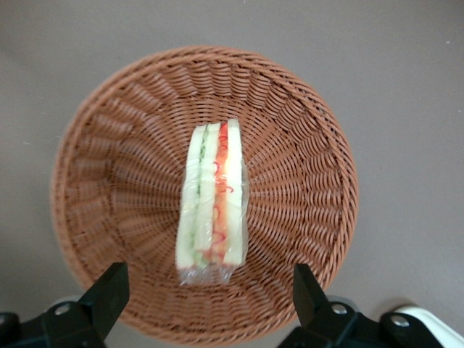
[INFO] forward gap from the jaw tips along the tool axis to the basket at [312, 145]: 5.4 in.
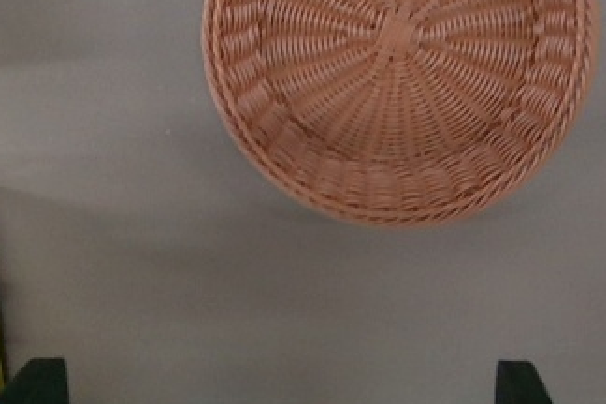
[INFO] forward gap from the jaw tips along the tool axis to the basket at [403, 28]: 17.1 in.
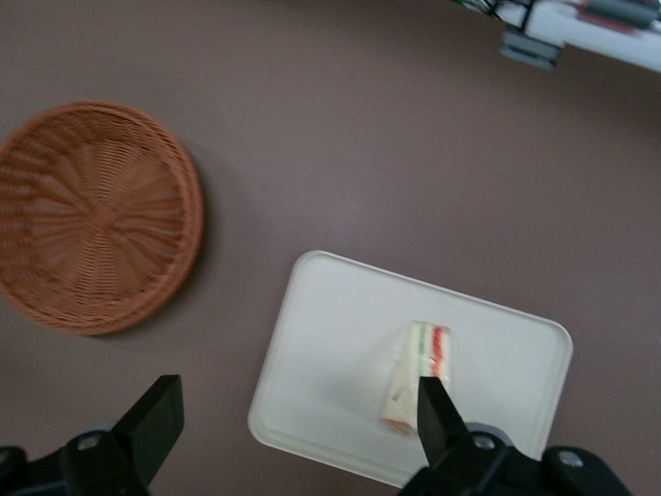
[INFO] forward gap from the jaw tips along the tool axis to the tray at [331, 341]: 14.0 in.
